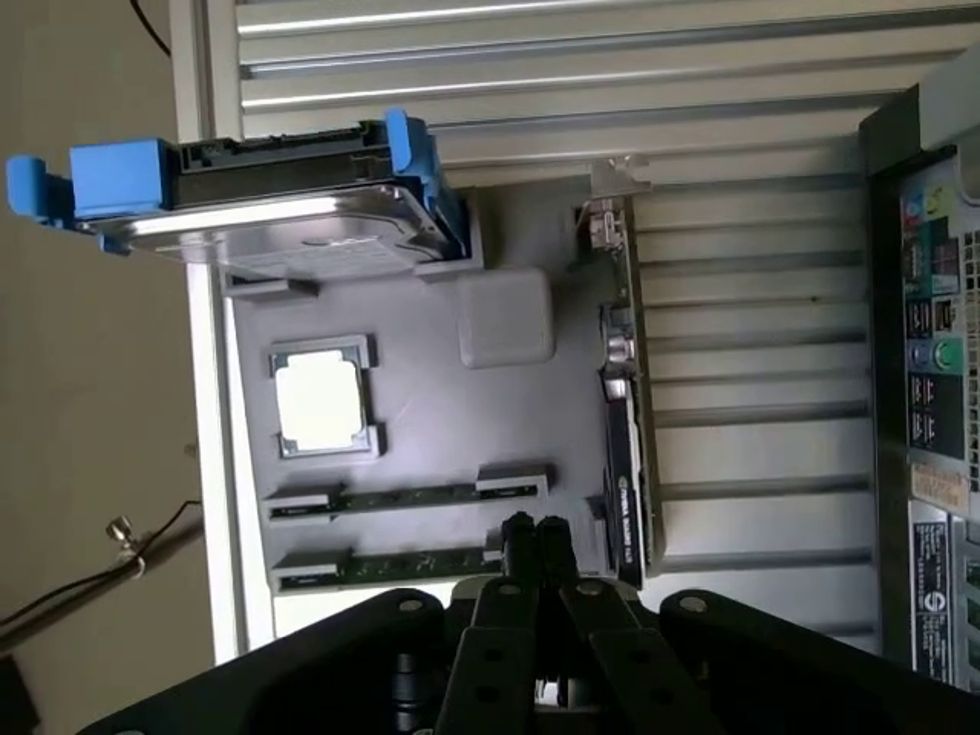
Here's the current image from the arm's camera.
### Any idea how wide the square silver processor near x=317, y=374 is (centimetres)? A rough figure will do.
5

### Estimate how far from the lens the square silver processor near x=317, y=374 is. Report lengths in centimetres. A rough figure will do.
31

